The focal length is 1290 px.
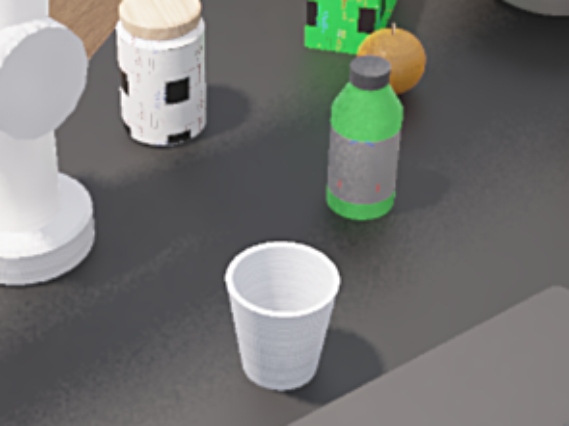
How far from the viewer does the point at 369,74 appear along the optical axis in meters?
0.971

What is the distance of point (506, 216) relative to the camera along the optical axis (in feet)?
3.428

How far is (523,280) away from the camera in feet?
3.232

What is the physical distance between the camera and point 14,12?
85.1 cm

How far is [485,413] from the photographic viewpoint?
861 millimetres

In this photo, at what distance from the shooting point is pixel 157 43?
1.045 metres

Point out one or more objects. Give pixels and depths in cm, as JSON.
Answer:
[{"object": "jar", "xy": [162, 66], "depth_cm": 105.5}, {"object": "bottle", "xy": [365, 141], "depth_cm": 99.1}]
